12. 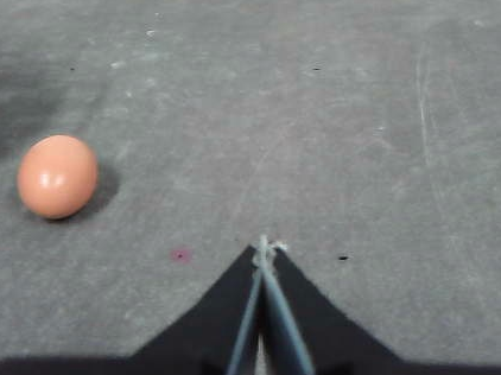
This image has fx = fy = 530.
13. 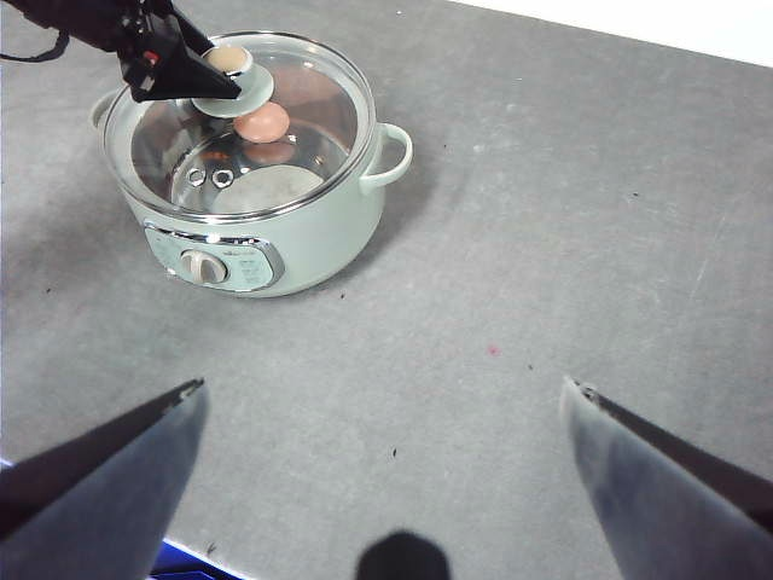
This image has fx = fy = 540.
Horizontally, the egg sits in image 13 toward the left.
